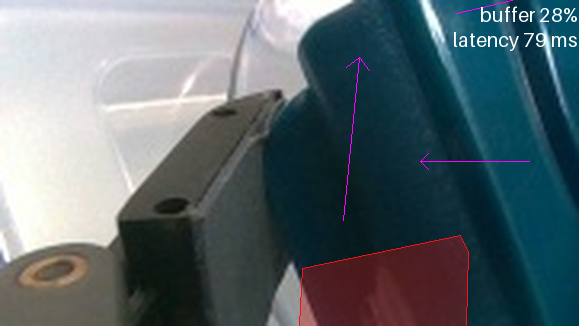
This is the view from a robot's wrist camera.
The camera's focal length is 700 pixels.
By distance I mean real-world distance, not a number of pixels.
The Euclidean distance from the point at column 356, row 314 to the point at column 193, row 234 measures 4 centimeters.
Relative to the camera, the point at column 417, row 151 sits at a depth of 10 centimeters.
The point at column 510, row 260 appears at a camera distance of 9 centimeters.
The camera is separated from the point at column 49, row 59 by 40 centimeters.
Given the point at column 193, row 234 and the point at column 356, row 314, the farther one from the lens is the point at column 356, row 314.
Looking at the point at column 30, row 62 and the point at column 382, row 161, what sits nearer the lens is the point at column 382, row 161.
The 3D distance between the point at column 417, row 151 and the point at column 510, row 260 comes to 2 centimeters.
